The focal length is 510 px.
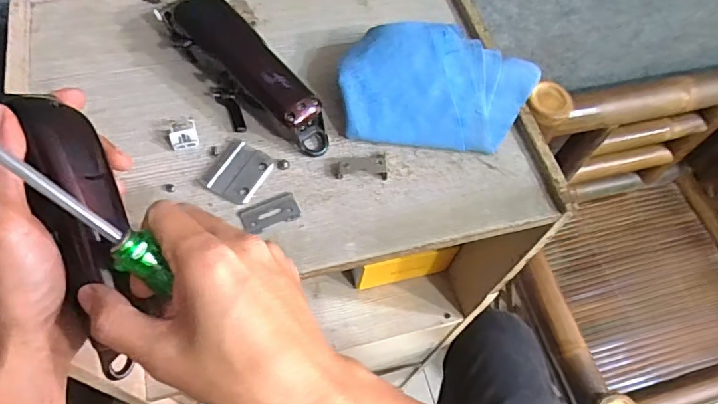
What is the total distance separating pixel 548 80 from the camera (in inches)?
30.94

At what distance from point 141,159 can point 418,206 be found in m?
0.208

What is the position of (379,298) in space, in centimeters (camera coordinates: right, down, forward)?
(2.6, 11.8, 62.5)

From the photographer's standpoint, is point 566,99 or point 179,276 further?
point 566,99

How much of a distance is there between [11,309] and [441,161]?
11.49 inches

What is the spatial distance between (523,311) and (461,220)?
612mm

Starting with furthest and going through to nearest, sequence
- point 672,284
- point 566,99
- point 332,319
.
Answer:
1. point 672,284
2. point 566,99
3. point 332,319

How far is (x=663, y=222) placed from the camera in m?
1.051

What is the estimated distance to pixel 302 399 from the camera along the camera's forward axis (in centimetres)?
25.6

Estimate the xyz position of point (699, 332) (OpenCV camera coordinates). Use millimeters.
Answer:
(654, 251, 984)

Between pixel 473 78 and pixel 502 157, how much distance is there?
0.219 feet

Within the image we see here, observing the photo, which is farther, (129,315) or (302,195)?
(302,195)

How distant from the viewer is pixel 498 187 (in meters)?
0.389

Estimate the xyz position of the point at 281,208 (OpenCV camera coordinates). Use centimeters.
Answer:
(-5.6, 0.5, 37.0)

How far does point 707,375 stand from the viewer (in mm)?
946

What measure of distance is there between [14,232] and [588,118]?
2.533ft

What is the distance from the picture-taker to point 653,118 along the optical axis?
0.844 metres

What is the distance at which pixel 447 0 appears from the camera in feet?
1.579

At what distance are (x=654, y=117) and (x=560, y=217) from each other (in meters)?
0.584

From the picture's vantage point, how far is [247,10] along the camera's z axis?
458 mm

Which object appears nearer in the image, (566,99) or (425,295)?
(425,295)

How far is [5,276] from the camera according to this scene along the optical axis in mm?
258

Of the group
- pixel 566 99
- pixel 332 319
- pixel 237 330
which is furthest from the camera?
pixel 566 99
